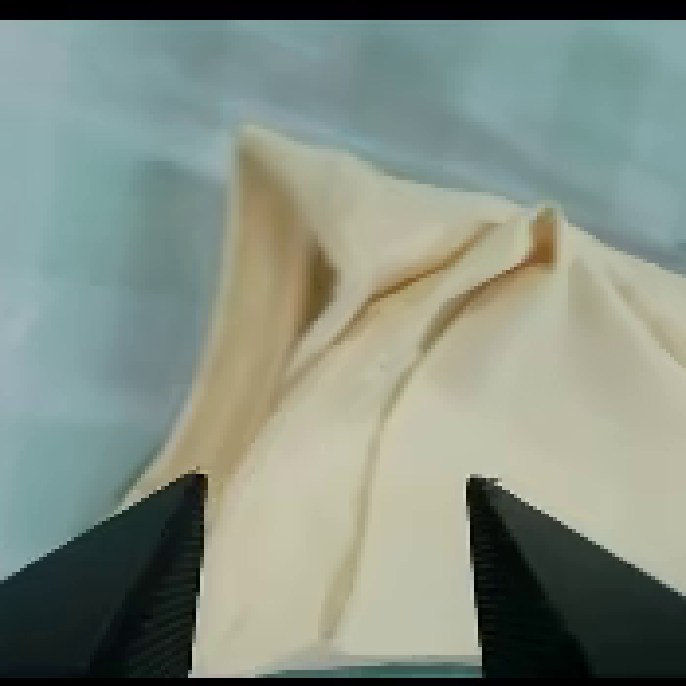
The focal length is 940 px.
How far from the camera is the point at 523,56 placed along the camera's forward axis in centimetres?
30.8

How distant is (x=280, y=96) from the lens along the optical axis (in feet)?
0.875

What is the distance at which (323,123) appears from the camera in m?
0.276

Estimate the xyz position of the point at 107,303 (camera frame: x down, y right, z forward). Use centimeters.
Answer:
(-1.1, -6.4, 25.6)

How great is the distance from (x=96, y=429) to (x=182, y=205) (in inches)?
2.61

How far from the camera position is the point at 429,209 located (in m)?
0.291

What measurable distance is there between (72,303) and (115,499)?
5.8 centimetres

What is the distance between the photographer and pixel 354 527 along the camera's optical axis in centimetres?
31.3

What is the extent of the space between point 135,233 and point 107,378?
41 mm

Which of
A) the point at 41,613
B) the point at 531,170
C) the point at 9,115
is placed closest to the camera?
the point at 41,613

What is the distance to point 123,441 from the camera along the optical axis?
0.873 feet

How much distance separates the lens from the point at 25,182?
23.8 centimetres

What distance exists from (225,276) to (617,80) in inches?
6.37

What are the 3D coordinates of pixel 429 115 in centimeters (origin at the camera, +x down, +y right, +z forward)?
(-7.1, 2.7, 29.5)

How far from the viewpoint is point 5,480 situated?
251 mm

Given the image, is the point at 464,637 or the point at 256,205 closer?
the point at 256,205

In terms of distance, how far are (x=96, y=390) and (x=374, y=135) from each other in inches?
4.40

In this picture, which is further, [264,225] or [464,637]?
[464,637]

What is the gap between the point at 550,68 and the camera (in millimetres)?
316

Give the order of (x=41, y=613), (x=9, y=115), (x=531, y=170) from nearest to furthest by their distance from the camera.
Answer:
(x=41, y=613), (x=9, y=115), (x=531, y=170)

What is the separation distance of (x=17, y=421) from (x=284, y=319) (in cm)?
7.9

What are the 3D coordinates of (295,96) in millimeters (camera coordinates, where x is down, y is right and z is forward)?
(-70, -13, 269)
